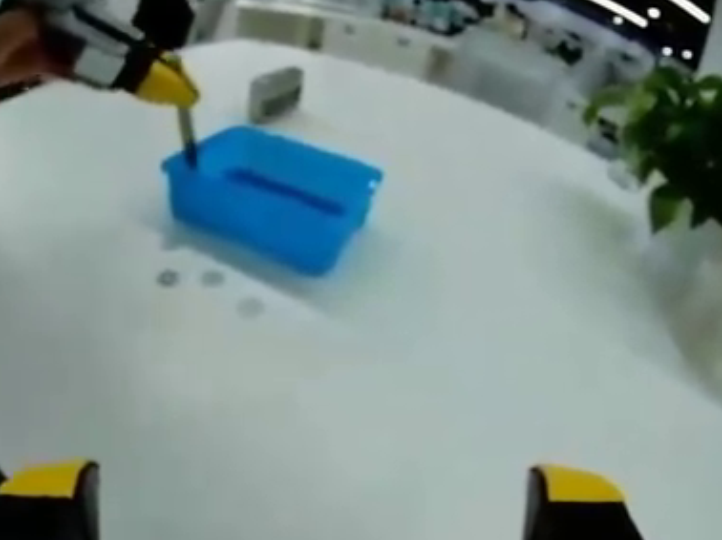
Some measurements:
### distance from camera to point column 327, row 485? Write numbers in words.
Nineteen centimetres.

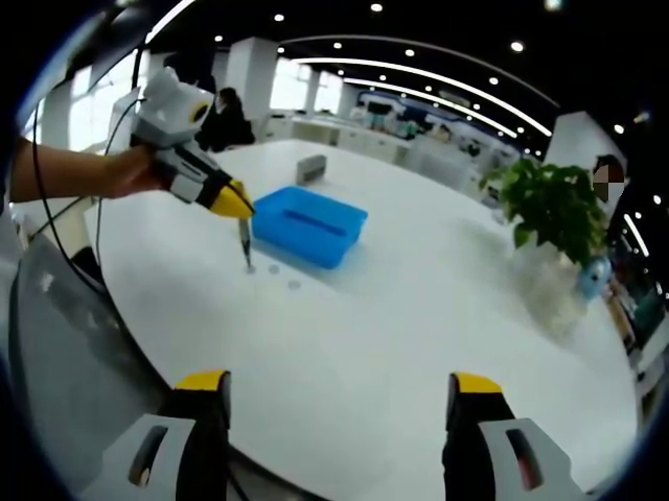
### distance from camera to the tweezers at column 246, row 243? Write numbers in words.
Twenty-six centimetres.

